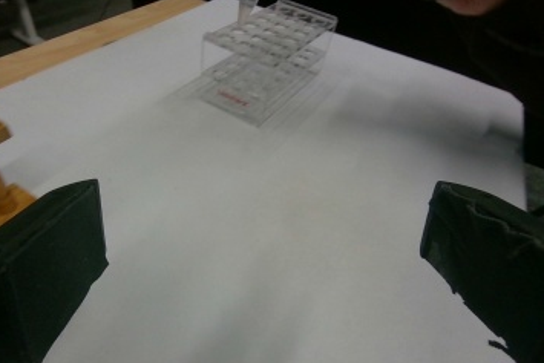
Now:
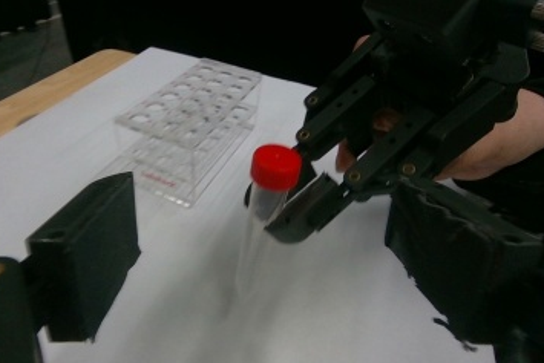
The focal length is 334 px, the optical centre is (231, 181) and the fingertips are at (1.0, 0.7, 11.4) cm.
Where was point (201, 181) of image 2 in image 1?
[268, 108]
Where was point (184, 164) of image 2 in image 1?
[260, 86]
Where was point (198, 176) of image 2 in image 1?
[268, 102]
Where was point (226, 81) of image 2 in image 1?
[301, 21]
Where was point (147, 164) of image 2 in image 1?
[225, 84]
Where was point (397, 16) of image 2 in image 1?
out of view
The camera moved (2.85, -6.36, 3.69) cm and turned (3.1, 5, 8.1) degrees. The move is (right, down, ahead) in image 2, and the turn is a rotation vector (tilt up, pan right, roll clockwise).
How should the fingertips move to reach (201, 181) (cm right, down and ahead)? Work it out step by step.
In image 1: (268, 108)
Lens distortion: small
With the camera's turn undone = (268, 108) rotated by (-3.1, -5, -8.1) degrees = (229, 125)
Disparity in y = 125 − 181 = -56 px
Pixels from centre = 125 − 181 = -56 px
Depth = (focal length × move down − pixels from centre × move ahead) / disparity = (334 × (-6.36) − (-56) × 3.69) / (-56) = (-2124.24 − (-206.64)) / (-56) = -1917.6 / (-56) = 34.2 cm
Right of the camera = (x − centre x) × depth / focal length = (201 − 231) × 34.2 / 334 = -3.1 cm
Down from the camera = (y − centre y) × depth / focal length = (181 − 181) × 34.2 / 334 = 0.0 cm
Offset = (right, down, depth) − fingertips = (-3.1, 0.0, 34.2) − (1.0, 0.7, 11.4) = (-4.1, -0.7, 22.8) cm
Would the fingertips close on that exact spot? no
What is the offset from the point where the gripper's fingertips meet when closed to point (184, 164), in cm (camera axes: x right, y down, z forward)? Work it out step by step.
In image 1: (260, 86)
Lens distortion: small
With the camera's turn undone = (260, 86) rotated by (-3.1, -5, -8.1) degrees = (218, 104)
Disparity in y = 104 − 164 = -60 px
Pixels from centre = 104 − 181 = -77 px
Depth = (focal length × move down − pixels from centre × move ahead) / disparity = (334 × (-6.36) − (-77) × 3.69) / (-60) = (-2124.24 − (-284.13)) / (-60) = -1840.11 / (-60) = 30.7 cm
Right of the camera = (x − centre x) × depth / focal length = (184 − 231) × 30.7 / 334 = -4.3 cm
Down from the camera = (y − centre y) × depth / focal length = (164 − 181) × 30.7 / 334 = -1.6 cm
Offset = (right, down, depth) − fingertips = (-4.3, -1.6, 30.7) − (1.0, 0.7, 11.4) = (-5.3, -2.3, 19.3) cm
Would the fingertips close on that exact spot? no
